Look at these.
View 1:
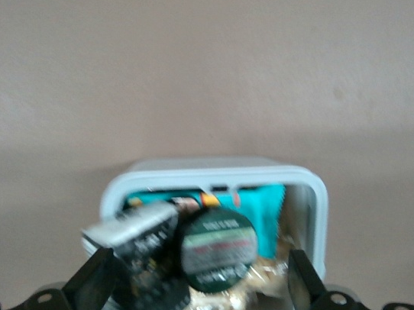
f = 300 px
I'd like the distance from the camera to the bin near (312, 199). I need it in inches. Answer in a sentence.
That's 8.0 in.
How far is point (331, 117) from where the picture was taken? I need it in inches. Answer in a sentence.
I'd estimate 12.6 in.
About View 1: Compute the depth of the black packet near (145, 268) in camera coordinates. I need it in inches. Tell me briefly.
Somewhere near 6.7 in.
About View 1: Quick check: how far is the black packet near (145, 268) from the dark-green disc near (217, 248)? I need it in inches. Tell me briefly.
About 1.8 in.
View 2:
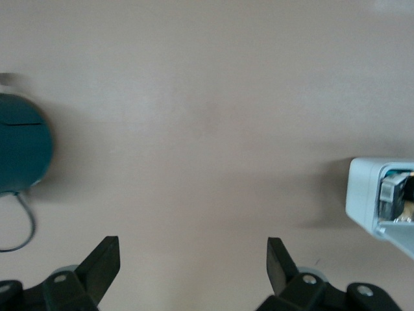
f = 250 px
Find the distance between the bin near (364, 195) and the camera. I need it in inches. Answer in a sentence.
The depth is 19.8 in.
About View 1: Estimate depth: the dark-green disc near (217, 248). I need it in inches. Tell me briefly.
About 7.3 in.
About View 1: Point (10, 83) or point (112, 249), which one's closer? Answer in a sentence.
Point (112, 249) is closer to the camera.
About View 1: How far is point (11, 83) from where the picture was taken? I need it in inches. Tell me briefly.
Roughly 11.0 in.
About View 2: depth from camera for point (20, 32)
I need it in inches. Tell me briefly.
22.2 in, roughly.
